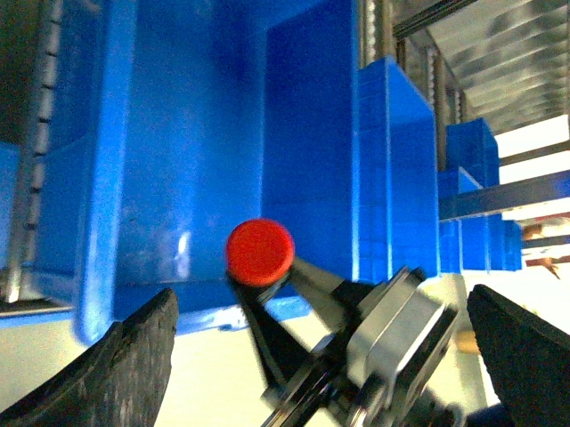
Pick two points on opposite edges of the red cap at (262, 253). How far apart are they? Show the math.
True span ≈ 3.6 cm
Edges: (226, 253), (294, 253)
Span in the image = 294 − 226 = 68 px
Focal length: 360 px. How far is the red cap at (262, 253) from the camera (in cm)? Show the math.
Depth = focal length × true span / span in the image = 360 × 3.6 / 68 = 19.1 cm
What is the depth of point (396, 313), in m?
0.17
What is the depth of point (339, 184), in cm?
50.4
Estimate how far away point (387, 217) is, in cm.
60.2
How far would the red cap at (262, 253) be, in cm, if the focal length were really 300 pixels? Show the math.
Depth = focal length × true span / span in the image = 300 × 3.6 / 68 = 15.9 cm
